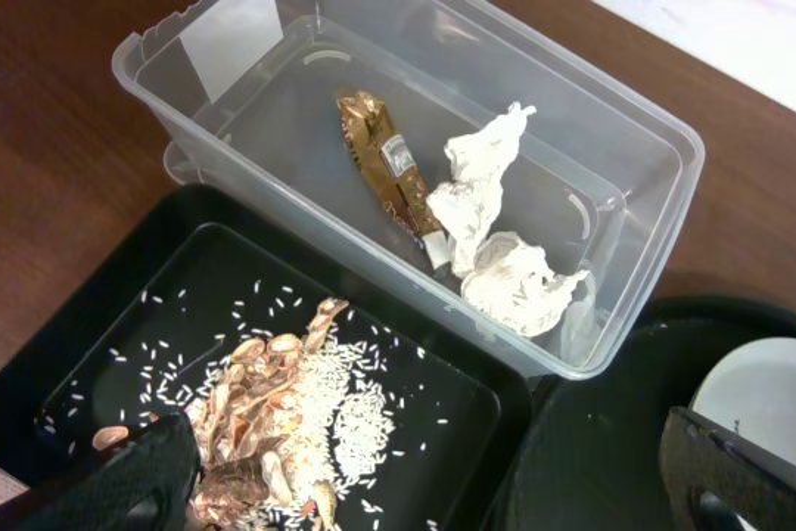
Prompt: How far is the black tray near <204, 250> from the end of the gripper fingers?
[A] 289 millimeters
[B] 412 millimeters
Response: A

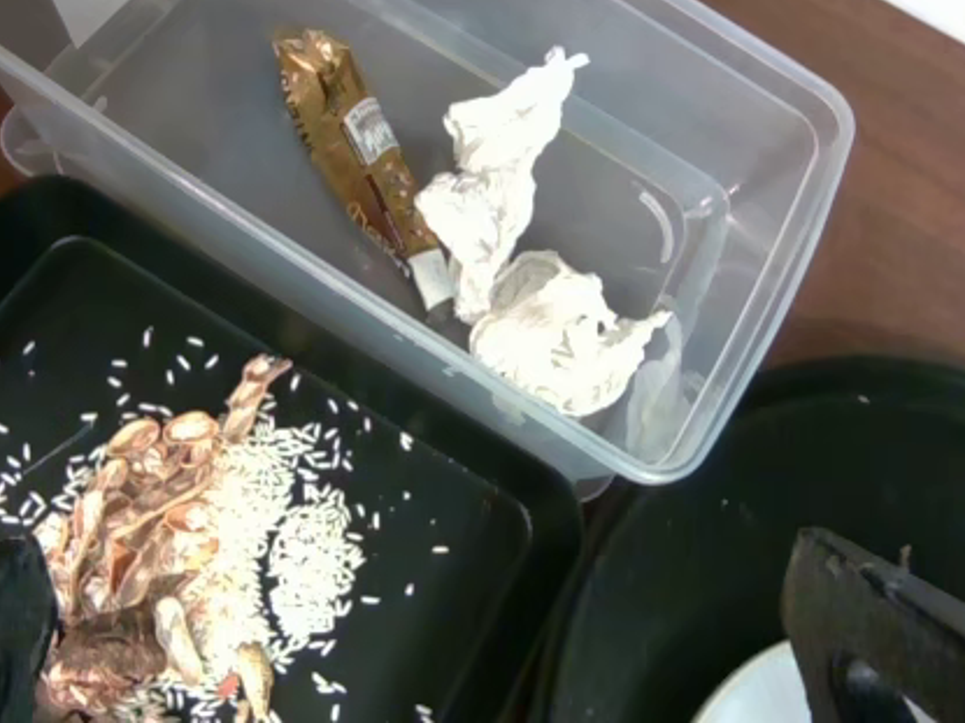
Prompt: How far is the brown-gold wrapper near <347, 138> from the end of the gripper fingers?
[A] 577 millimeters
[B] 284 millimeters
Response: B

